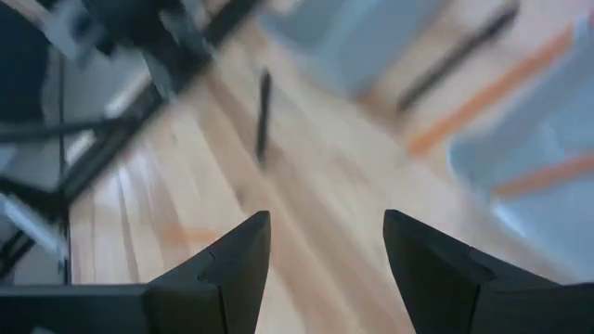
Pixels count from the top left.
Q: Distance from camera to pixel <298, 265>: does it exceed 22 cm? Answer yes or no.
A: Yes.
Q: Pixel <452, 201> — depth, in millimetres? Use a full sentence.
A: The estimated depth of pixel <452, 201> from the camera is 244 mm.
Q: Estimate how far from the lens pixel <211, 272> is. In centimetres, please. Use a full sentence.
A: Pixel <211, 272> has a depth from the camera of 6 cm.
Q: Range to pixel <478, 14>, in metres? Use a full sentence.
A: In camera coordinates, pixel <478, 14> has a depth of 0.30 m.
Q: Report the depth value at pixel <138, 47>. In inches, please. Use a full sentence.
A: The depth of pixel <138, 47> is 19 in.
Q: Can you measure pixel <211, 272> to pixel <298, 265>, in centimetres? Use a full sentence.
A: Between pixel <211, 272> and pixel <298, 265>, the distance is 24 cm.
